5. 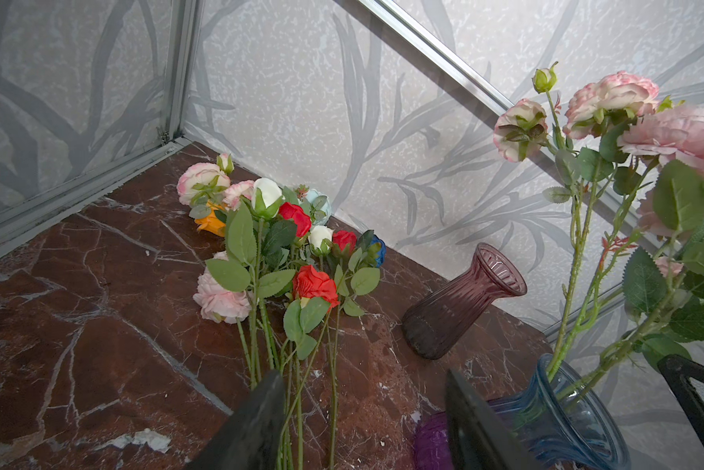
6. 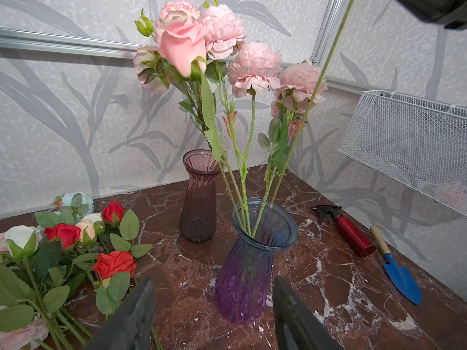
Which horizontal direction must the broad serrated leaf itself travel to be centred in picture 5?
Left.
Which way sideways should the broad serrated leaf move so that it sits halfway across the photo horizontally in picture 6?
Right.
